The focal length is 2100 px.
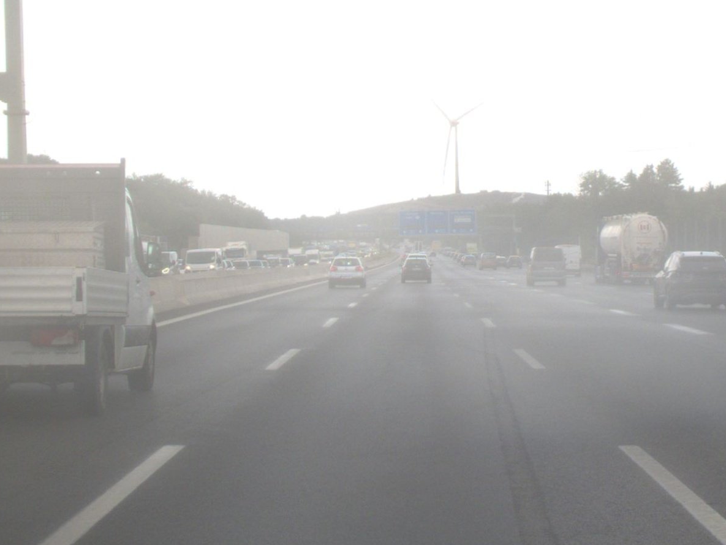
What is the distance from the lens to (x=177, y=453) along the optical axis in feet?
52.7

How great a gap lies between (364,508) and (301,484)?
1501mm

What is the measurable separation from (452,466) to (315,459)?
1.08 m

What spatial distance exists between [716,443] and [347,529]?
6.21 meters

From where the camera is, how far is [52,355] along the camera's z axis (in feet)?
54.0

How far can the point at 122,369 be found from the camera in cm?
1940

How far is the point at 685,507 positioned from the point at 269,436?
5867 mm

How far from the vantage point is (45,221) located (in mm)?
18734

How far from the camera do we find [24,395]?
17.4m

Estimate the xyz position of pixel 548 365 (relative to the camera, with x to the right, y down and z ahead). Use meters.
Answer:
(2.56, 1.29, 29.06)

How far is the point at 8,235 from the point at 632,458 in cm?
585

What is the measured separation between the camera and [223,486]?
45.1ft

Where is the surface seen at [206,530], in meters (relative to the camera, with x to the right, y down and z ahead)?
(-0.86, 1.41, 11.62)

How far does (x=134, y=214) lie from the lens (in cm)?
2075

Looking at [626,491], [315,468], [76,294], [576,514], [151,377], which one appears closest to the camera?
[576,514]

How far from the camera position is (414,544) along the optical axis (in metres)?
11.1

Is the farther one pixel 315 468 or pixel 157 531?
pixel 315 468

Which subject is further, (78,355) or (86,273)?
(86,273)

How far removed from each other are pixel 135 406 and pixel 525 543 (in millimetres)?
10284

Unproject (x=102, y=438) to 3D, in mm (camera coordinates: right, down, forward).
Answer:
(-2157, 1363, 17462)

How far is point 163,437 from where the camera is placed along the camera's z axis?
702 inches

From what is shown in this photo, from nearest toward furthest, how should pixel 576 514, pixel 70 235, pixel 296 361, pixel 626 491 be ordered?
pixel 576 514 < pixel 626 491 < pixel 70 235 < pixel 296 361
